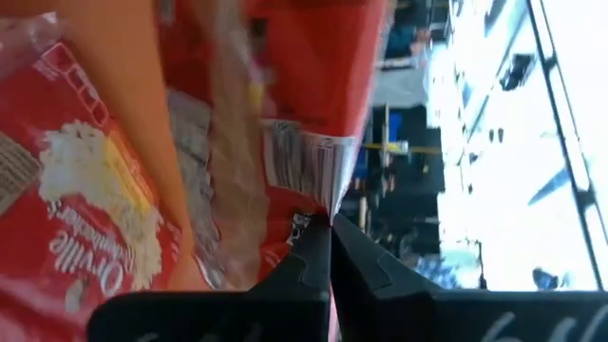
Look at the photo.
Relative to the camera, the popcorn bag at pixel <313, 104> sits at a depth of 8.9 centimeters.
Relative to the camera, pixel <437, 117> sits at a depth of 379.4 centimeters.
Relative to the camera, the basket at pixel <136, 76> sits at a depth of 17.9 centimeters.
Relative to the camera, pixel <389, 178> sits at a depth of 308.6 centimeters.
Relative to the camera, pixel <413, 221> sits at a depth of 290.5 centimeters.
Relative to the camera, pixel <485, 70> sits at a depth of 361.8 centimeters.
